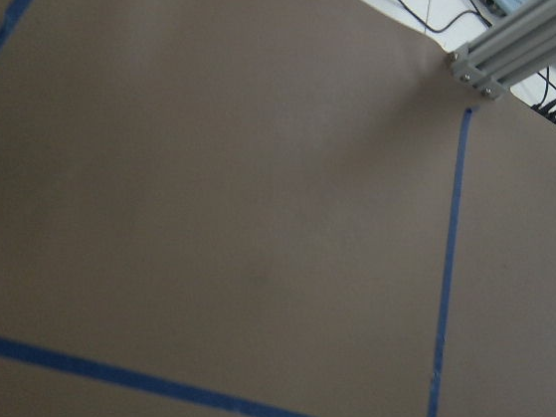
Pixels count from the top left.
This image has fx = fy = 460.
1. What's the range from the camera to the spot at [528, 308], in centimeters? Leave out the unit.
45.3
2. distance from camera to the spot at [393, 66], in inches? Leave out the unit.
18.1
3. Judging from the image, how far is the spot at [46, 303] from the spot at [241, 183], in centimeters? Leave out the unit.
15.2
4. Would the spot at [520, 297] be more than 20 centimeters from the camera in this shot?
Yes.
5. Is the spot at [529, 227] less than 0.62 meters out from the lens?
Yes.
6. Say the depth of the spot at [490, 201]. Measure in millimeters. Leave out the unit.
470
